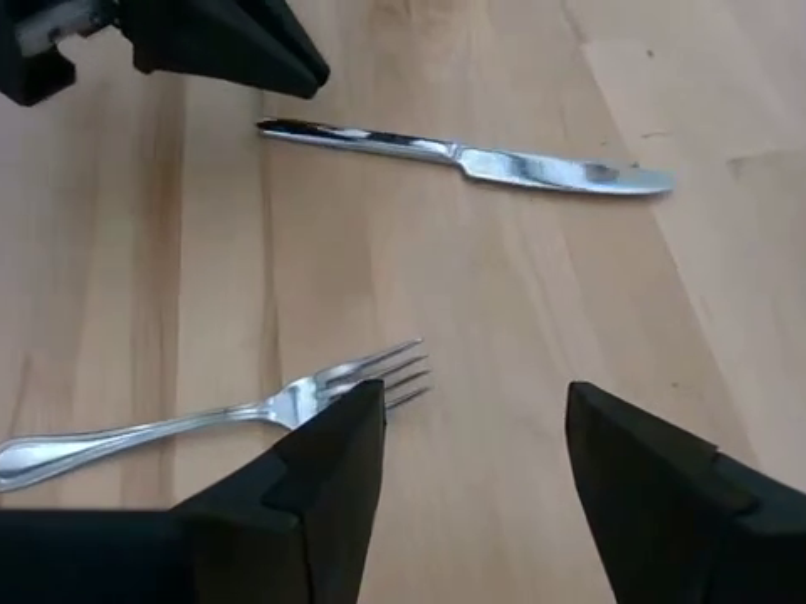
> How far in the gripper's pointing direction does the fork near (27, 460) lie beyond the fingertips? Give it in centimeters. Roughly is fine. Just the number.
9
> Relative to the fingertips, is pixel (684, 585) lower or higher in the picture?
lower
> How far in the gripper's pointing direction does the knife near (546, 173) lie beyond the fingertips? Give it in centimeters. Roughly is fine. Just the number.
19
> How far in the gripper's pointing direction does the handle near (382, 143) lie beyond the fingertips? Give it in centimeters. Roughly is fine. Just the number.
21
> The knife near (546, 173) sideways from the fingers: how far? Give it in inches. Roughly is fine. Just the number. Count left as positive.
-2
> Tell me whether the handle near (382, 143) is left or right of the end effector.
left
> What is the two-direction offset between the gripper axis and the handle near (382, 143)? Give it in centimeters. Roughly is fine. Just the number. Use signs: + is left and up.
+4, +3
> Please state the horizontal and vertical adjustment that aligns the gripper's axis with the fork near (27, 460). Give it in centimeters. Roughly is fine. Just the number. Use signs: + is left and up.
+18, -9
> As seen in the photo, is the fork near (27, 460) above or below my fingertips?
below
